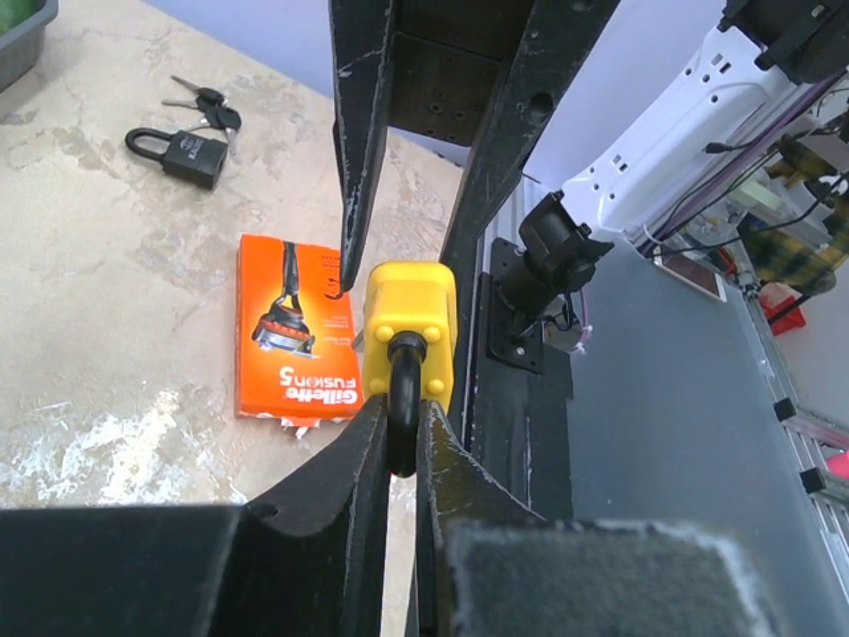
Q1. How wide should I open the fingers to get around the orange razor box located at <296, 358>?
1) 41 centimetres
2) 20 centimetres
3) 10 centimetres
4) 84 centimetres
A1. 3)

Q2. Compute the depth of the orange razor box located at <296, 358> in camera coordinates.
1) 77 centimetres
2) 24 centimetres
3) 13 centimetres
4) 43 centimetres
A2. 4)

